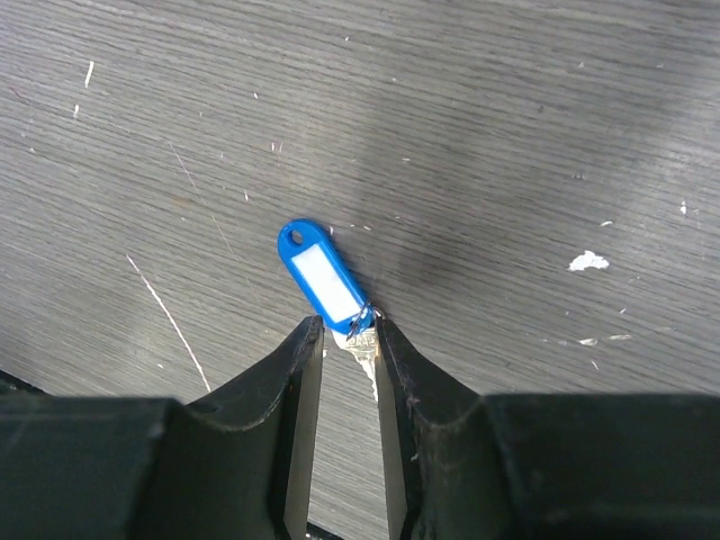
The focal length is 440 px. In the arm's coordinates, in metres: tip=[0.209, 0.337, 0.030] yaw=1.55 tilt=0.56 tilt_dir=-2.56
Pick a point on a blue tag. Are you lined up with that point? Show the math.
Blue tag: pixel (306, 250)
Where the gripper would land: (361, 308)
Offset right in the picture ≈ -0.020 m
Offset up in the picture ≈ 0.021 m
Picture right, in the arm's axes = (cos(yaw), sin(yaw)) = (cos(1.55), sin(1.55)) = (0.021, 1.000)
Picture up, in the arm's axes = (-sin(yaw), cos(yaw)) = (-1.000, 0.021)
Move = offset right × picture right + offset up × picture up = -0.020 × (0.021, 1.000) + 0.021 × (-1.000, 0.021) = (-0.021, -0.020) m
New position = tip + move = (0.209, 0.337) + (-0.021, -0.020) = (0.188, 0.317) m
Distance to move = √((-0.021)² + (-0.020)²) = 0.029 m
Lined up (within 0.02 m)? 0.029 ≥ 0.02, so no
